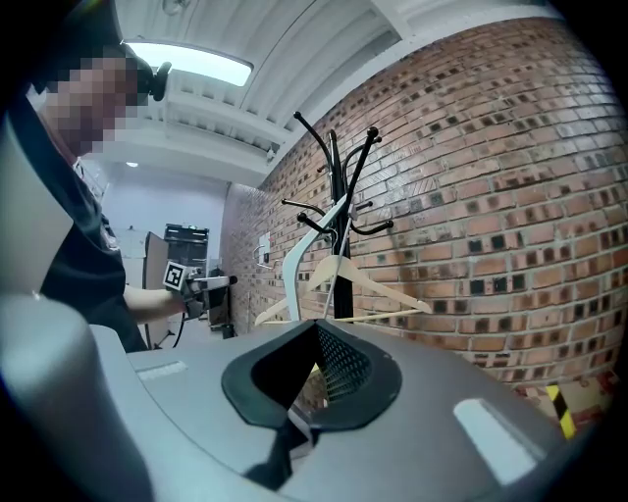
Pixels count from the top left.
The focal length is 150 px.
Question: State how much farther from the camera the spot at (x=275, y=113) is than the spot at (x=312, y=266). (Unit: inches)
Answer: about 14.1 in

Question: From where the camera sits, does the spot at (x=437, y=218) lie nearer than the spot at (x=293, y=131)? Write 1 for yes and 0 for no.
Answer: 1

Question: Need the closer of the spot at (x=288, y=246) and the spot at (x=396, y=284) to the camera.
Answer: the spot at (x=396, y=284)

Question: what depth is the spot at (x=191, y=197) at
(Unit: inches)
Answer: about 142.8 in

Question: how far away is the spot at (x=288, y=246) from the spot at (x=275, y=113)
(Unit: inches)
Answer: about 59.0 in

